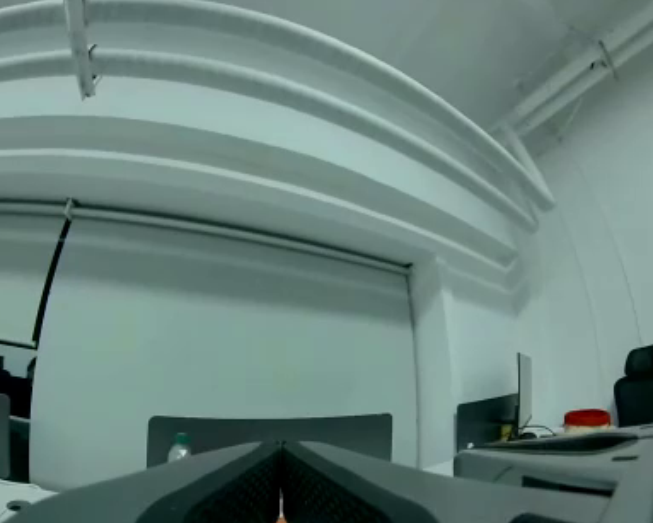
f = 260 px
Is pixel [386, 126] further away from the camera than pixel [309, 195]?
Answer:
No
Along the optical axis, what's the offset from pixel [225, 116] to pixel [462, 305]? Answer in a sentence.
Answer:
Compared with pixel [225, 116], pixel [462, 305] is farther from the lens by 41.9 centimeters.
How far off is pixel [234, 287] from whoever took this picture? Tell me briefly.
Answer:
The camera depth at pixel [234, 287] is 103.9 centimeters.
Could you estimate how far pixel [360, 380] is from the camera? Tell me briefly.
Answer:
The distance between the lens and pixel [360, 380] is 112.5 centimeters.
